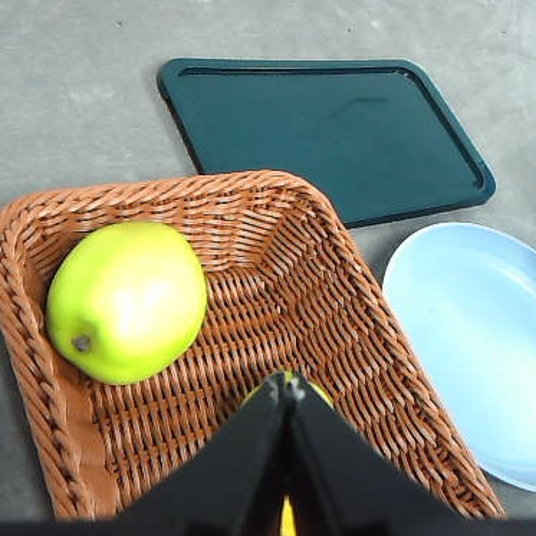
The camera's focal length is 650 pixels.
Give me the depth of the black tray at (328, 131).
Approx. 52.9 centimetres.

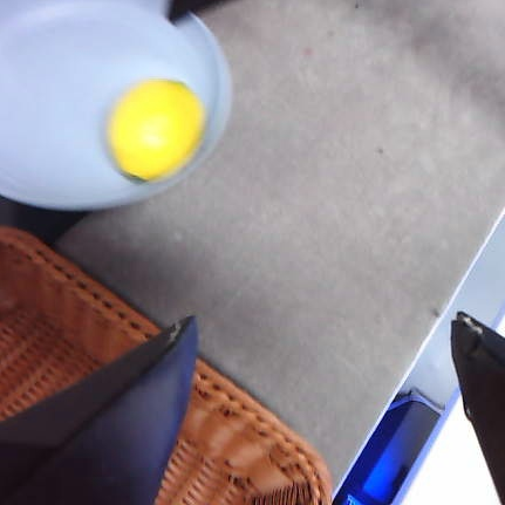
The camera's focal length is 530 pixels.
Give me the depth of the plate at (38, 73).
Approx. 46.8 centimetres.

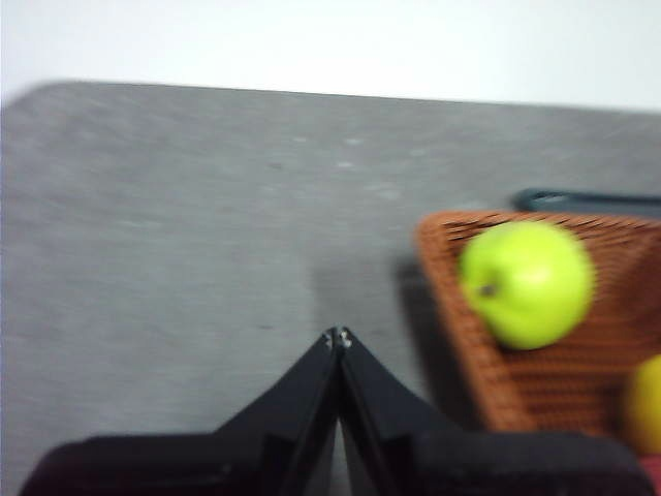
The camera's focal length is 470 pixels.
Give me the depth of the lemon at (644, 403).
Approx. 22.3 centimetres.

